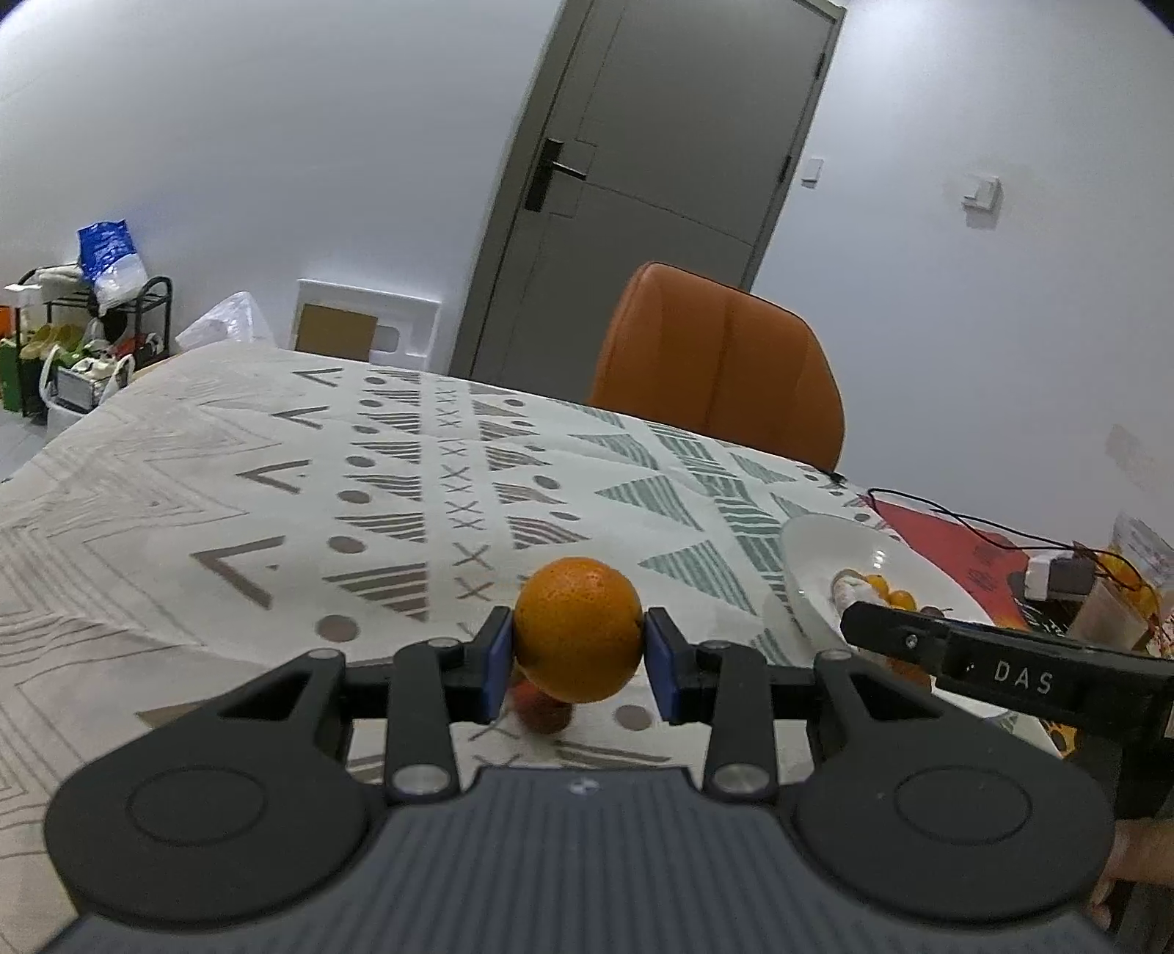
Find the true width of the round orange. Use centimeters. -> 3.3
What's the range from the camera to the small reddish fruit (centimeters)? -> 20.8
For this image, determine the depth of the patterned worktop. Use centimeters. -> 25.8
